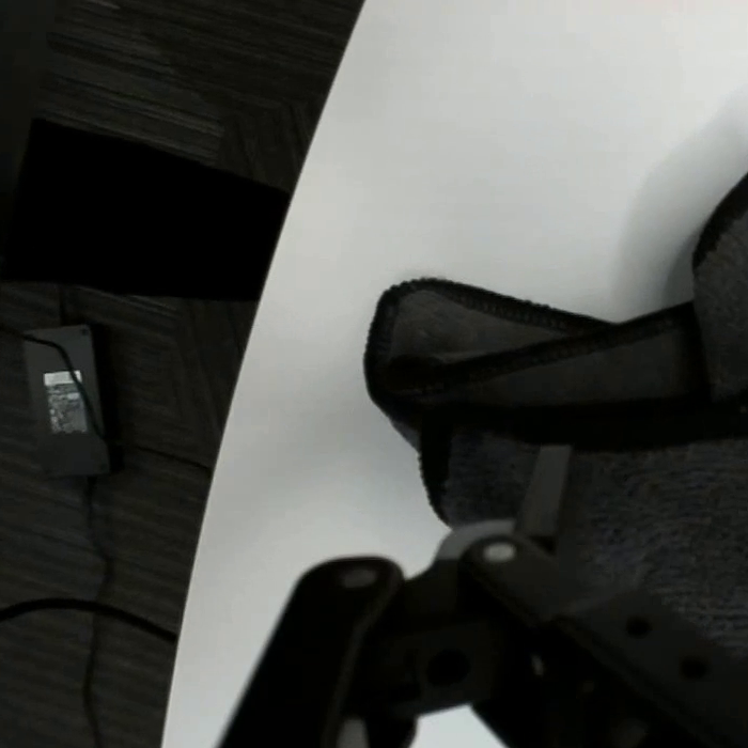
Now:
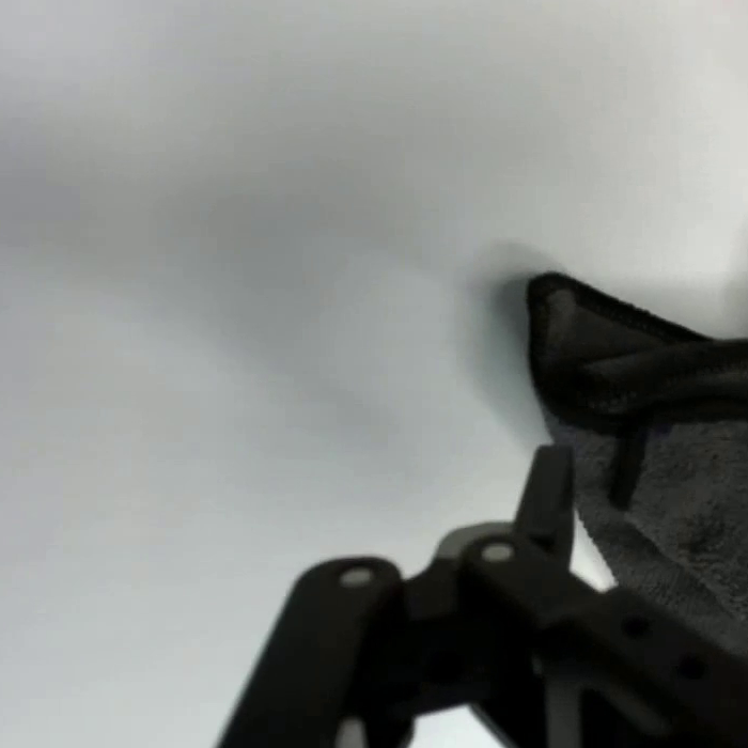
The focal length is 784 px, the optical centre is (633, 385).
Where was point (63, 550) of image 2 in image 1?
hidden
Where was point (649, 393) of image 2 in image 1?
moved
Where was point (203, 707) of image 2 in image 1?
out of view
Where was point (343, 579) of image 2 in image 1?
on the gripper
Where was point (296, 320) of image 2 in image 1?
hidden
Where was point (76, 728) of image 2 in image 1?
out of view
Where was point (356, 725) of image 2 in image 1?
on the gripper
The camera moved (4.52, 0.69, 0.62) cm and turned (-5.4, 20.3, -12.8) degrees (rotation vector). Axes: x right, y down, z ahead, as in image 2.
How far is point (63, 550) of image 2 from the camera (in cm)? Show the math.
Match in image 1: hidden, so can't triangulate
Depth by eye ≈ 21.7 cm
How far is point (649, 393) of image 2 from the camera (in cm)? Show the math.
Match in image 1: it moved, so can't triangulate
Depth by eye ≈ 21.5 cm
